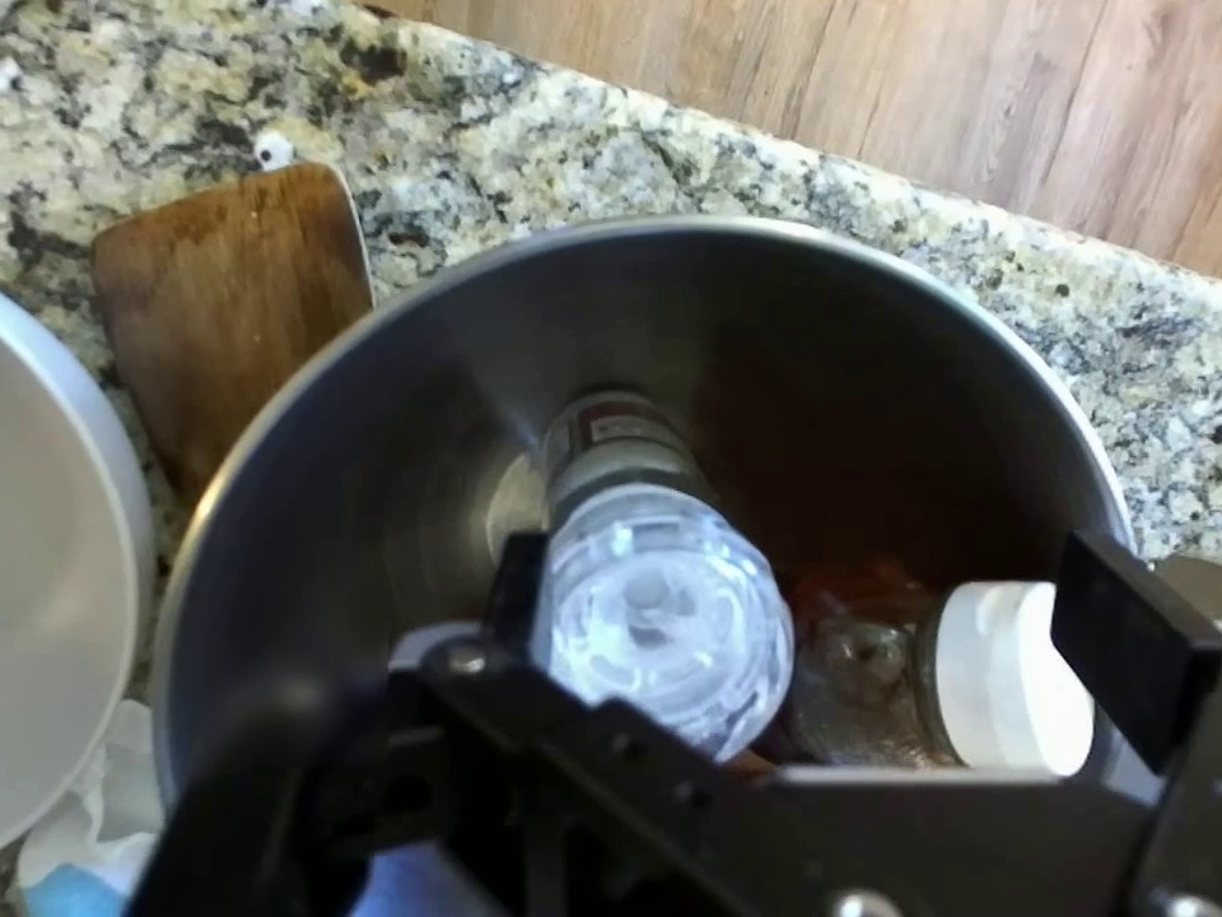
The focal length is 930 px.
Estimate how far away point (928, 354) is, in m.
0.196
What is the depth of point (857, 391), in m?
0.237
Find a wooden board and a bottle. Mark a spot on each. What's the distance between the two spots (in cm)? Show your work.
Wooden board: at (231, 275), depth ≈ 25.5 cm
Bottle: at (666, 628), depth ≈ 18.2 cm
Difference in the image plane ≈ 14.2 cm
Depth difference = 25.5 − 18.2 = 7.3 cm
Straight-line distance = √(difference in the image plane² + depth difference²) = √(14.2² + 7.3²) = 16.0 cm
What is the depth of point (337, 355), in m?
0.152
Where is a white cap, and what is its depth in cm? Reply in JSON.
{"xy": [1011, 696], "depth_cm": 18.5}
